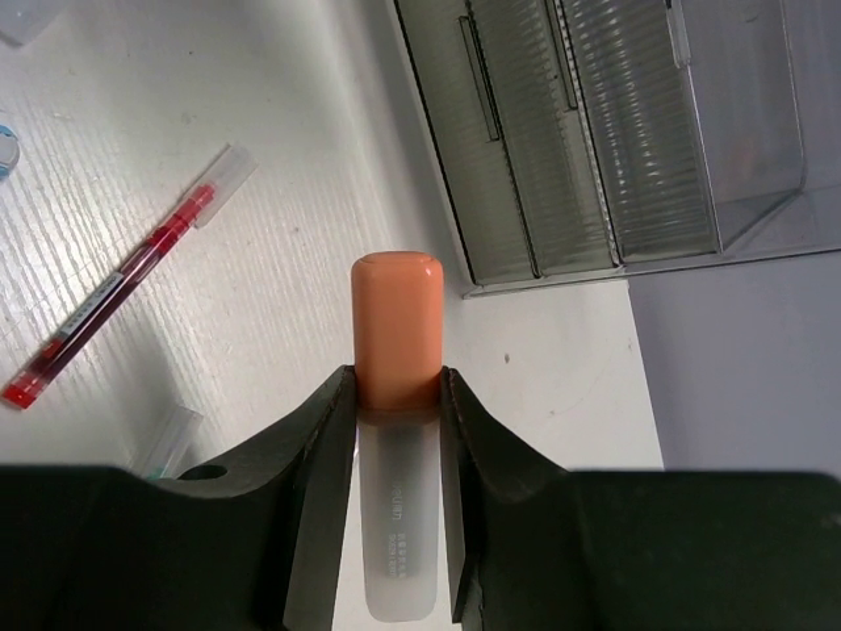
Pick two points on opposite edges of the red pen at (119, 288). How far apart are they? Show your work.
Actual size ≈ 14.3 cm
Endpoints: (9, 408), (246, 152)
Size in pixels = √((246 − 9)² + (408 − 152)²) = 349 px
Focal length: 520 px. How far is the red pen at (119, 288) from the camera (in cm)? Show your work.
Depth = focal length × actual size ÷ size in pixels = 520 × 14.3 ÷ 349 = 21.3 cm
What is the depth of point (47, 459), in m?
0.187
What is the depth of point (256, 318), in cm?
24.8
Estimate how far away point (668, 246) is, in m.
0.253
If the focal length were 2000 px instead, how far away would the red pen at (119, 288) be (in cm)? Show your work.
Depth = focal length × actual size ÷ size in pixels = 2000 × 14.3 ÷ 349 = 81.9 cm
